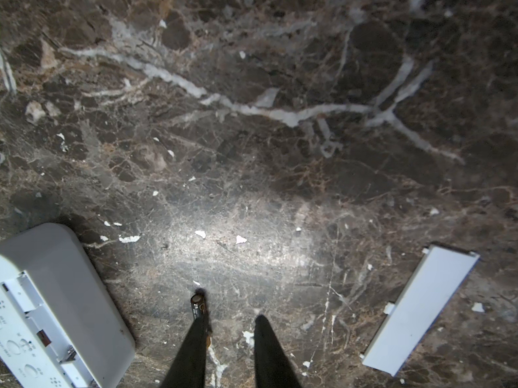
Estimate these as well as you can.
Q1. How far are the tips of the gripper jaws from the loose battery at (198, 304)? Tell me briefly.
A1. It measures 0.076 metres.

